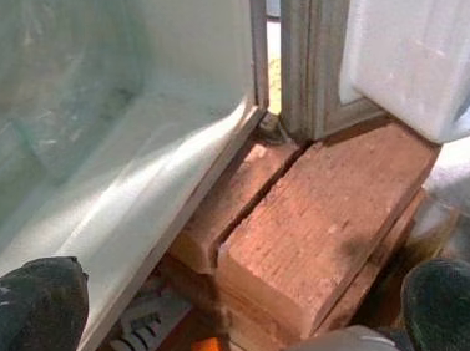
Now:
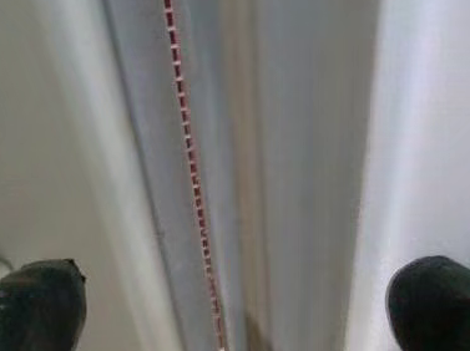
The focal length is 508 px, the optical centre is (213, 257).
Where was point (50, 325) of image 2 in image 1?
on the gripper
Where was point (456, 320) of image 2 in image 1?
on the gripper
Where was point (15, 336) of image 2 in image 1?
on the gripper
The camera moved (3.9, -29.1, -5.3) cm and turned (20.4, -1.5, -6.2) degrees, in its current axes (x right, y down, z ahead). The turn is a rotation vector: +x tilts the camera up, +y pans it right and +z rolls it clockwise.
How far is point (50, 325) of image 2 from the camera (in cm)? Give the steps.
Match in image 1: it moves with the camera, so can't triangulate
Depth ≈ 8.0 cm
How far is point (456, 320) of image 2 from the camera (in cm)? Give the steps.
Match in image 1: it moves with the camera, so can't triangulate
Depth ≈ 7.9 cm
